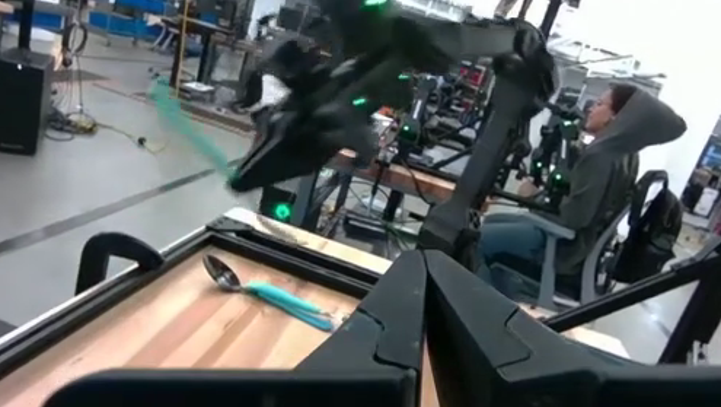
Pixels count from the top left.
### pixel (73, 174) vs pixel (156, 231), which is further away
Pixel (73, 174)

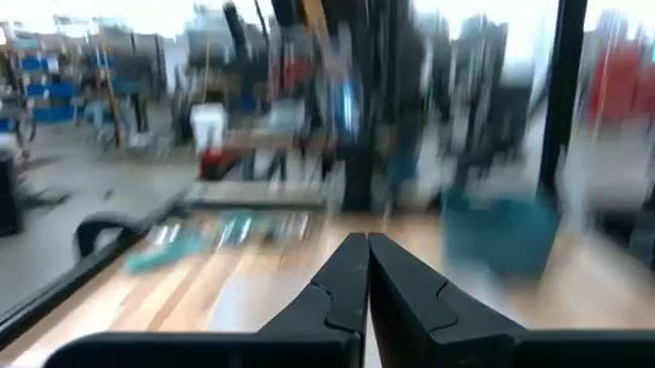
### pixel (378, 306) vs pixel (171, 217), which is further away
Pixel (171, 217)

